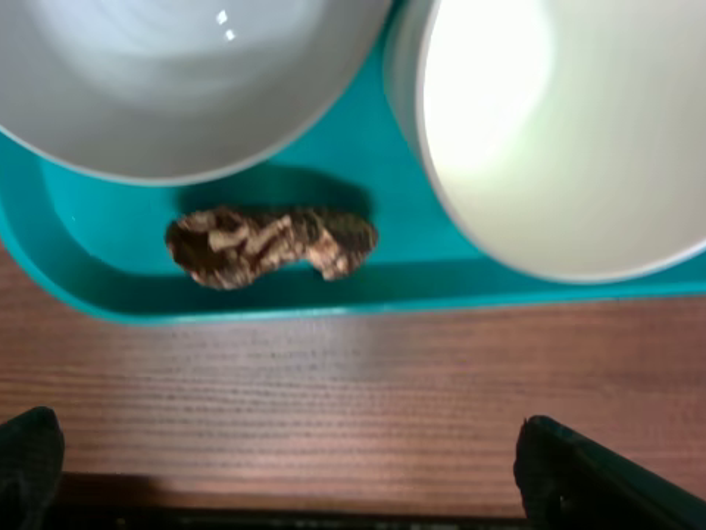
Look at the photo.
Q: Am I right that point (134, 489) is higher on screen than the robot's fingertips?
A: No.
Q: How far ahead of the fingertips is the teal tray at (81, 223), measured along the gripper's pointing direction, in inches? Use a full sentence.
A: Looking down the gripper's axis, the fingertips are behind the teal tray at (81, 223) by 3.8 inches.
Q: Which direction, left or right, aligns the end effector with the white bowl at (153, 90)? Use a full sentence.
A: The side of the gripper that the white bowl at (153, 90) is on is the left.
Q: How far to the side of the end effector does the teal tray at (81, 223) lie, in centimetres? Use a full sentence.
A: Lining my fingers up with the teal tray at (81, 223) takes a sideways move of 7.8 centimetres to the left.
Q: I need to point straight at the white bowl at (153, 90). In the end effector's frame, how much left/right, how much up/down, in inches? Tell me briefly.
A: Go 1.7 inches to the left and 2.2 inches up.
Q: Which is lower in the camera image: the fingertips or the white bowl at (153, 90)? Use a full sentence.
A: In the camera image, the fingertips appear lower than the white bowl at (153, 90).
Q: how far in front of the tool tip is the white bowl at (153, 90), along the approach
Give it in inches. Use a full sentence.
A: Only counting the approach direction, the white bowl at (153, 90) is forward of the fingertip plane by 3.6 inches.
